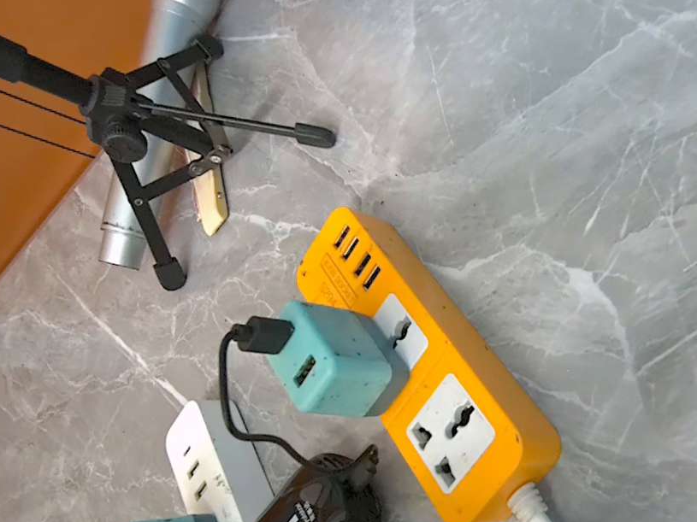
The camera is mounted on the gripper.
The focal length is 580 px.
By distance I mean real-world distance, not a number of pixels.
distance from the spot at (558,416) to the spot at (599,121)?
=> approx 12.1 cm
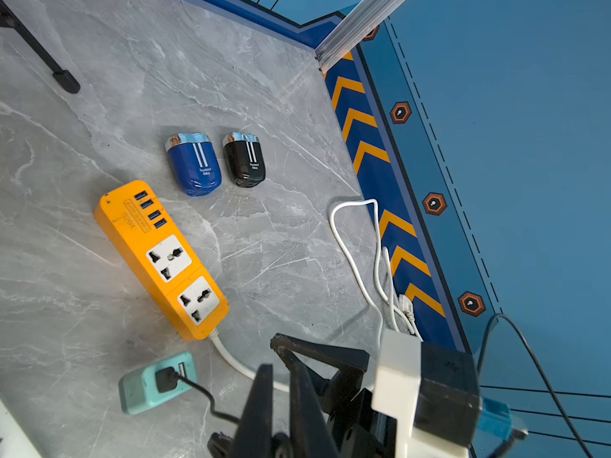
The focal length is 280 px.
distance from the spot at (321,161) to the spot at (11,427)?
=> approx 50.4 cm
